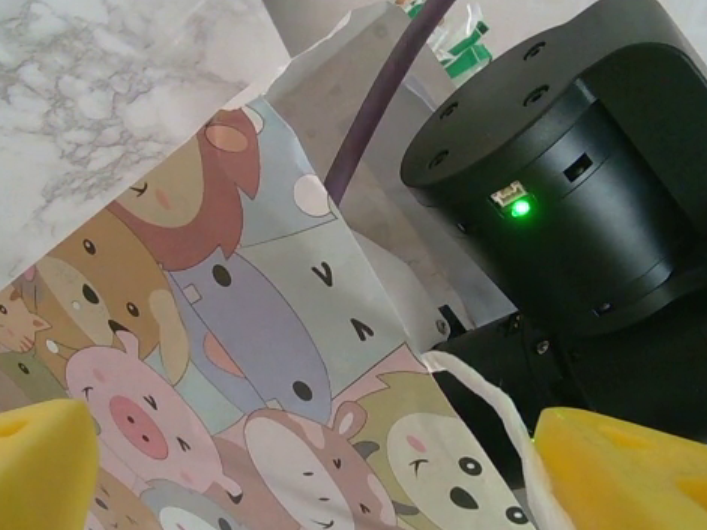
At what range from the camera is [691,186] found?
12.9cm

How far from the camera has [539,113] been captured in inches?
4.88

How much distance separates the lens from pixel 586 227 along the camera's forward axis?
13.4 cm

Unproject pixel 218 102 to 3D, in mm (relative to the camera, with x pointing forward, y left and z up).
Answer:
(546, 128, 154)

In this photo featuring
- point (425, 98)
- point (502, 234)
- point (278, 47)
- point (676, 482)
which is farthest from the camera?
point (278, 47)

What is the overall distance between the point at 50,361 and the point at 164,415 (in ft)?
0.161

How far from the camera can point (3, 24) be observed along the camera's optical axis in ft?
1.281

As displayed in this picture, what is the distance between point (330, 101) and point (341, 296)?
0.249 feet

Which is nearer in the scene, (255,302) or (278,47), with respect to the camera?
(255,302)

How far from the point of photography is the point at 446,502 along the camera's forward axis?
0.160 m

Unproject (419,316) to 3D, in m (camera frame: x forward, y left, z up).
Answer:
(0.252, -0.028, -0.021)

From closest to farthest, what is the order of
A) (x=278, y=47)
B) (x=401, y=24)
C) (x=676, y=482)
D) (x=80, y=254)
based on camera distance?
(x=676, y=482)
(x=80, y=254)
(x=401, y=24)
(x=278, y=47)

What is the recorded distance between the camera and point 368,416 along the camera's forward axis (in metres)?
0.155

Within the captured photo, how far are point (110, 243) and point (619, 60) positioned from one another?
0.440 ft

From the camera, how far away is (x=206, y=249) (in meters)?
0.150

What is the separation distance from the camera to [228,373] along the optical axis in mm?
170

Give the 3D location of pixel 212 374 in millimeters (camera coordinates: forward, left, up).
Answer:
(174, 42, -33)

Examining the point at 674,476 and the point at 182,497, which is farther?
the point at 182,497

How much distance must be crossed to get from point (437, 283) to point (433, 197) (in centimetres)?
12.5

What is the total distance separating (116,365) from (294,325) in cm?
7.8

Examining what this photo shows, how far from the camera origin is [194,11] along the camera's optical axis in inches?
22.41

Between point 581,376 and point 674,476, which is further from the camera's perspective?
point 581,376

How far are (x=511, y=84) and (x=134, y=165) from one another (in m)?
0.359
